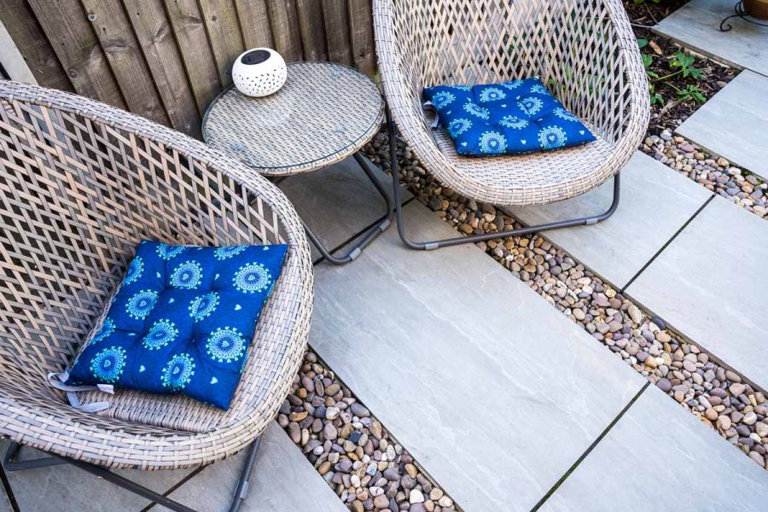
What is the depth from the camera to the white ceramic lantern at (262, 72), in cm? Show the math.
Edges: (231, 72), (287, 72)
Real span across the line of sight ≈ 17.8 cm
Apparent span = 287 - 231 = 56 px
Focal length ≈ 590 px
Depth = focal length × real span / apparent span = 590 × 17.8 / 56 = 187.5 cm
